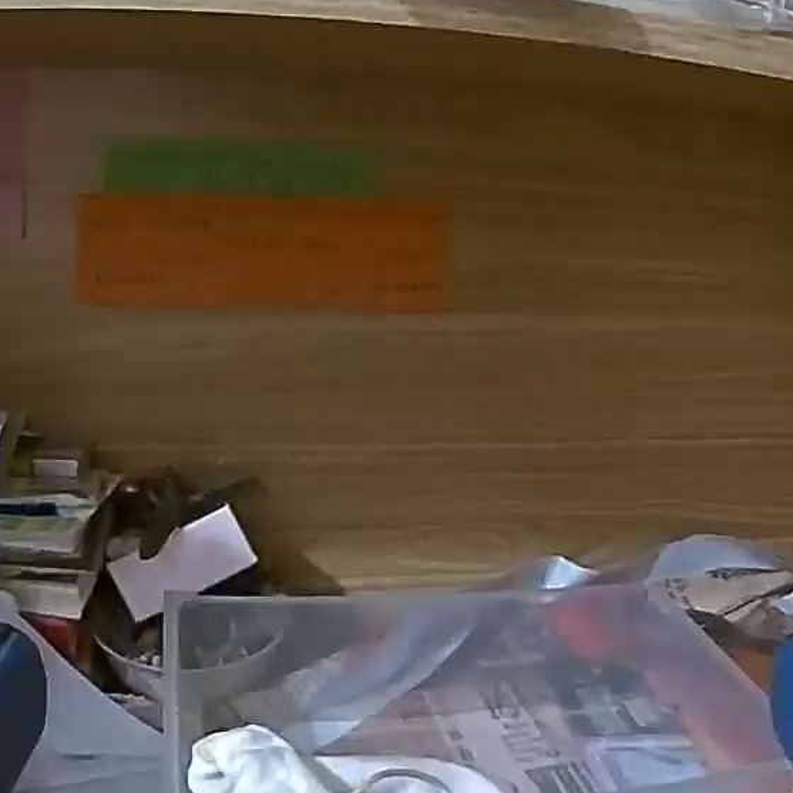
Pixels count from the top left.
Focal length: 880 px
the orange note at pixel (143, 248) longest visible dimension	20.6cm
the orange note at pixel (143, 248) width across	6.0cm
